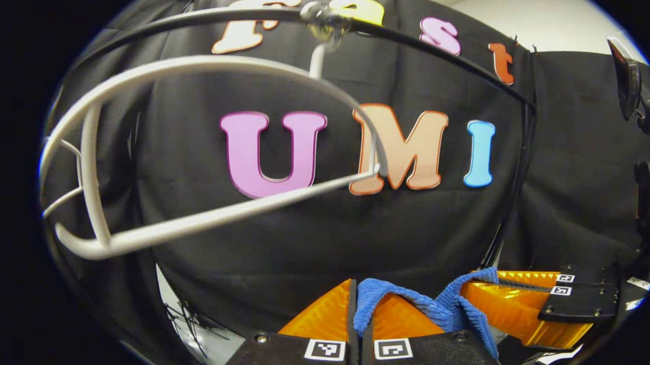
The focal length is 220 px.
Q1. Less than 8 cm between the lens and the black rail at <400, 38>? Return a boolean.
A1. false

